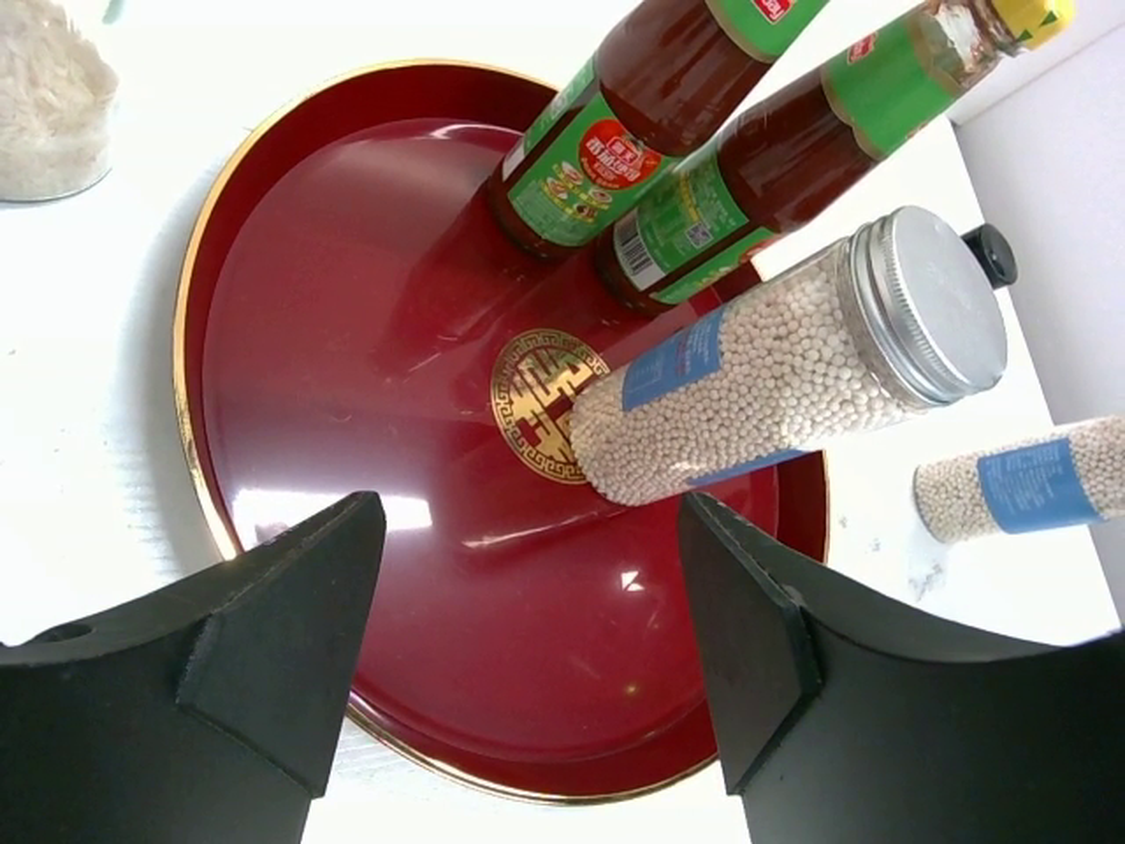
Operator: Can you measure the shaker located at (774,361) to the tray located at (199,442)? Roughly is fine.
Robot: About 17 cm.
